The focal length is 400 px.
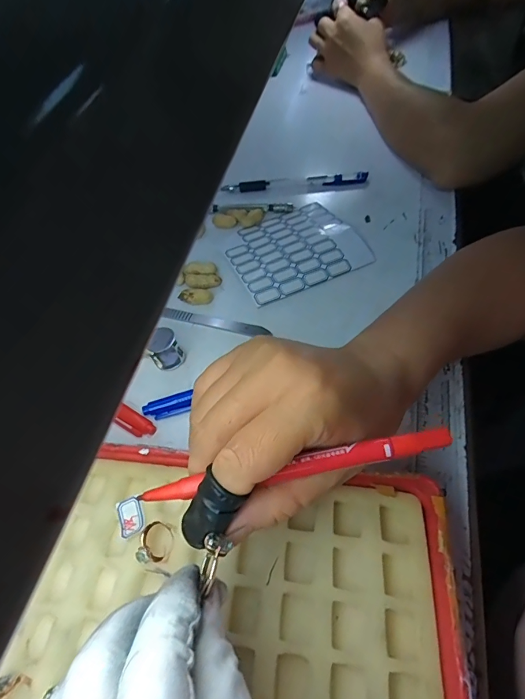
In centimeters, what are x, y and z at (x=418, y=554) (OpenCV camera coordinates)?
(8.1, 10.7, 20.9)

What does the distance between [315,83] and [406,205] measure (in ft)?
1.07

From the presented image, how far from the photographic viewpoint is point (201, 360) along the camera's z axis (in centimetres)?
32.2

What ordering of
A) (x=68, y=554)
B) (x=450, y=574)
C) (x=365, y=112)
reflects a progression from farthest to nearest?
(x=365, y=112)
(x=68, y=554)
(x=450, y=574)

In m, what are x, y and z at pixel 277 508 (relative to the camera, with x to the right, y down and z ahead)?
(0.006, 0.066, 0.166)

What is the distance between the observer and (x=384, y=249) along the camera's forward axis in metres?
0.37

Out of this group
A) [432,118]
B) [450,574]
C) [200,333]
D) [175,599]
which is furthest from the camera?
[432,118]

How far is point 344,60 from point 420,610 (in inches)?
24.78

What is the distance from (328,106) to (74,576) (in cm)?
63.2

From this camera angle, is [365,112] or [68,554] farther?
[365,112]

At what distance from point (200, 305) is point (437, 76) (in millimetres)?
676

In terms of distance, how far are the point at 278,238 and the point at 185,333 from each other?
13.4 cm

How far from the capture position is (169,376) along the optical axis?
31.3cm

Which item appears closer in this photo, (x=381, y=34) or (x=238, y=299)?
(x=238, y=299)

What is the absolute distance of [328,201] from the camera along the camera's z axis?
0.42 m

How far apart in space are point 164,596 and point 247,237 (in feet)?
1.06

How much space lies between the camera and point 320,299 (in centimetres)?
34.4

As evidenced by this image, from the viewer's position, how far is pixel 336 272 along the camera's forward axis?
35.7cm

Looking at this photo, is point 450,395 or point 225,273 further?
point 225,273

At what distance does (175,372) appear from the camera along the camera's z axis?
12.43 inches

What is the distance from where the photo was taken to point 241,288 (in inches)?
13.92

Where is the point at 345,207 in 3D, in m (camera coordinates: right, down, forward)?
(0.084, -0.145, 0.408)

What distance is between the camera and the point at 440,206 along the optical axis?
39.7cm
